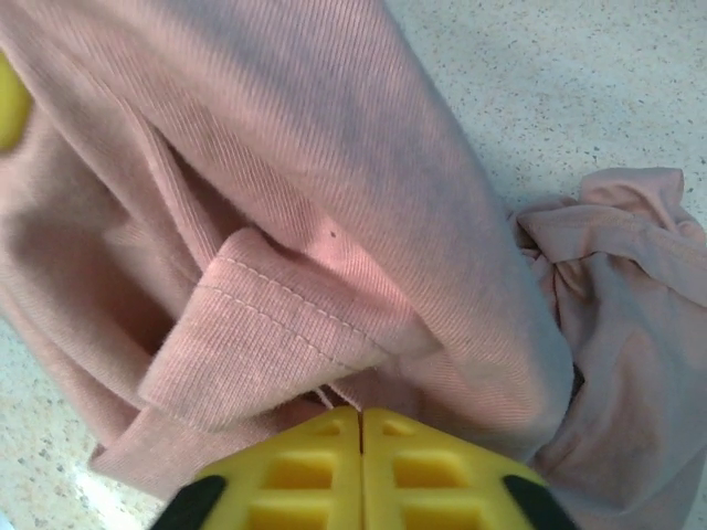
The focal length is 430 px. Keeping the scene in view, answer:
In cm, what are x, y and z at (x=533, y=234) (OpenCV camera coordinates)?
(10.3, -2.0, 24.9)

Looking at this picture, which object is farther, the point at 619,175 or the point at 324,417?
the point at 619,175

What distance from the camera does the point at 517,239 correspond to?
0.840 ft

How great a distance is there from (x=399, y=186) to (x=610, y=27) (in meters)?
0.462

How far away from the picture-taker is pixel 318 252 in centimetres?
7.8

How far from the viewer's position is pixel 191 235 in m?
0.078

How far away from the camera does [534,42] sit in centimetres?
39.8

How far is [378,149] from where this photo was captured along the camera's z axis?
0.063 metres

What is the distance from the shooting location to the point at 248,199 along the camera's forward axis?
0.074 meters

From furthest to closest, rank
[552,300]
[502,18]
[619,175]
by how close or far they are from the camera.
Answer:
[502,18], [619,175], [552,300]

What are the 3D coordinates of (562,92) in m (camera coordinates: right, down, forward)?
(0.178, -0.152, 0.368)

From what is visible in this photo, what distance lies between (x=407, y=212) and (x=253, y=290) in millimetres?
29

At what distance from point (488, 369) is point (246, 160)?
5.8 centimetres

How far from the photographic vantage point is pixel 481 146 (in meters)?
0.347

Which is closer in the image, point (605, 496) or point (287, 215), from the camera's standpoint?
point (287, 215)

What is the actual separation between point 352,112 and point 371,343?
0.124 ft

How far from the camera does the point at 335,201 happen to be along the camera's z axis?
6.5 cm

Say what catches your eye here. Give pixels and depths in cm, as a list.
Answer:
- t-shirt [277, 320]: 7.3 cm
